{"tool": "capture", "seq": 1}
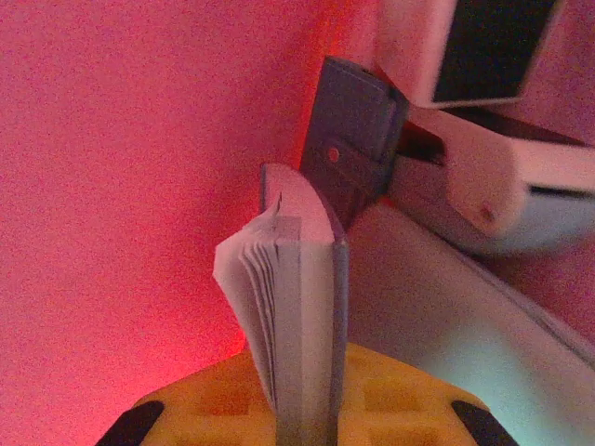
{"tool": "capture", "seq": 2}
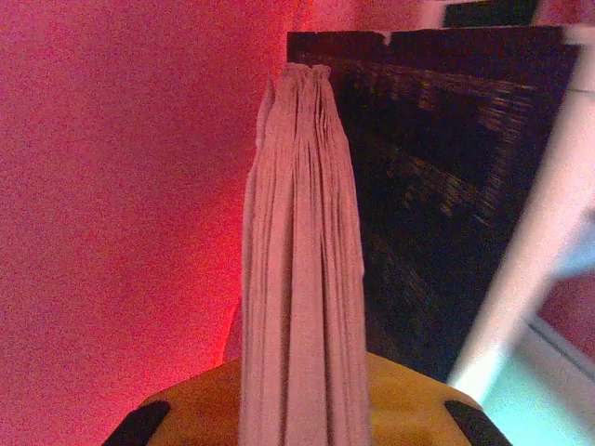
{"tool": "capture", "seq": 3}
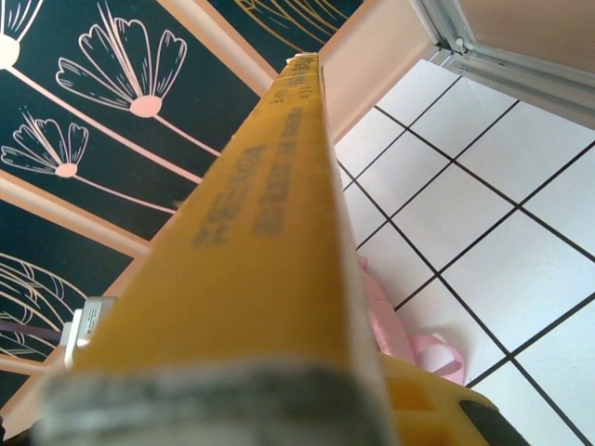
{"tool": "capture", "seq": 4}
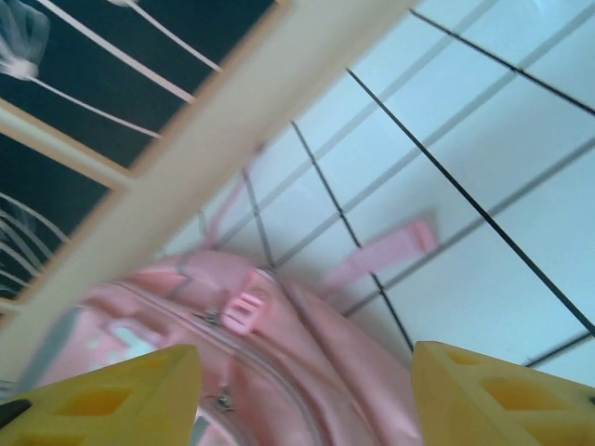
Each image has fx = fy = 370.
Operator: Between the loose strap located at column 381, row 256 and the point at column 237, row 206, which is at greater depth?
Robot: The point at column 237, row 206
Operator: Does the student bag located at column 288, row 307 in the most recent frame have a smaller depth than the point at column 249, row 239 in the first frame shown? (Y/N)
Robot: N
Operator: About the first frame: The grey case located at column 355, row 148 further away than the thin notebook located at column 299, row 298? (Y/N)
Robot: Y
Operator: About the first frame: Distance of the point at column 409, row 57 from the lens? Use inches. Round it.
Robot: 7 inches
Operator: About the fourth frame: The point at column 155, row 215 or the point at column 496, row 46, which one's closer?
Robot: The point at column 496, row 46
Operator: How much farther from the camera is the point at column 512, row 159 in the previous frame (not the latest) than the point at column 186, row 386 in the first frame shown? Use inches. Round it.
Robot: 12 inches
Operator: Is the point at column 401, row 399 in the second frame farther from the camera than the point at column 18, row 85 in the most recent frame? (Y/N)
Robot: N
